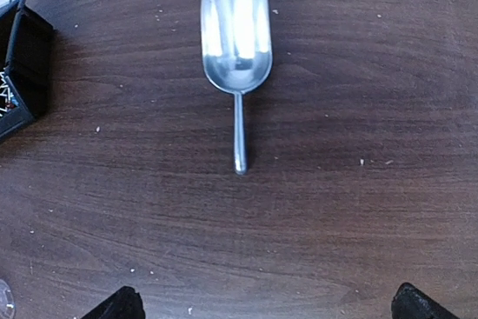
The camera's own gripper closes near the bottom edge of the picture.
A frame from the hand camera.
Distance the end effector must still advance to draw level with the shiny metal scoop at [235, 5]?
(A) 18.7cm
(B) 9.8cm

A

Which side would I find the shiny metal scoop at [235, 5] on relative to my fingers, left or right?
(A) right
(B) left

B

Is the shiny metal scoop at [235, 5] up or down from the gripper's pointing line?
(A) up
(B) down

A

